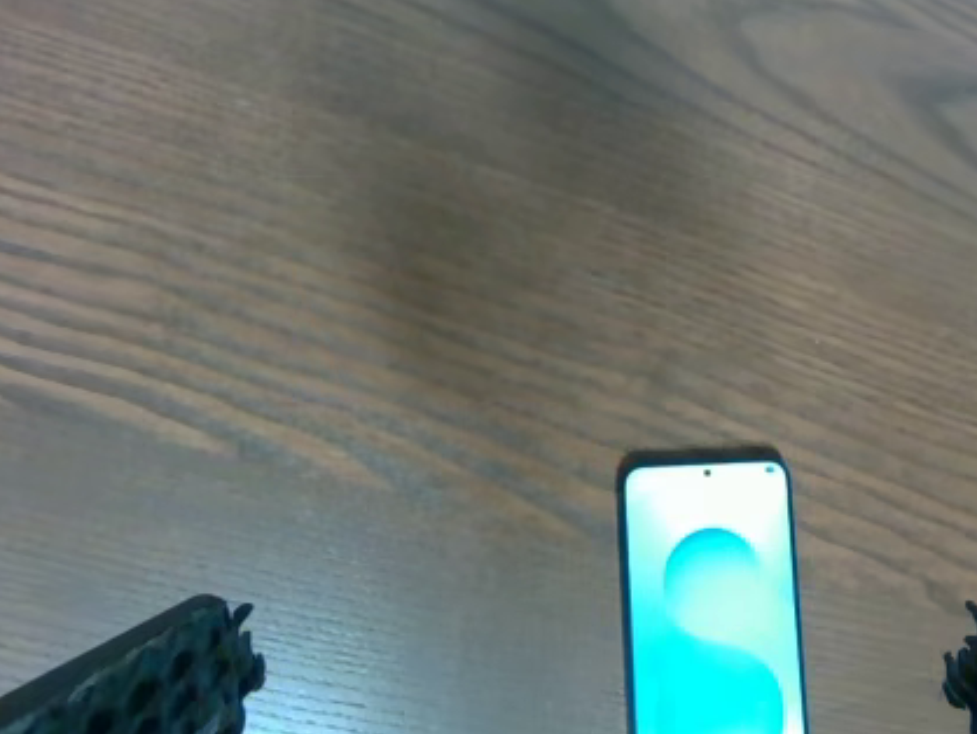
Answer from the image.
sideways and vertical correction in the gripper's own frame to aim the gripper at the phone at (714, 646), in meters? right: 0.048 m; down: 0.161 m
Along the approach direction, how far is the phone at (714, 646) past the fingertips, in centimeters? 15.7 cm
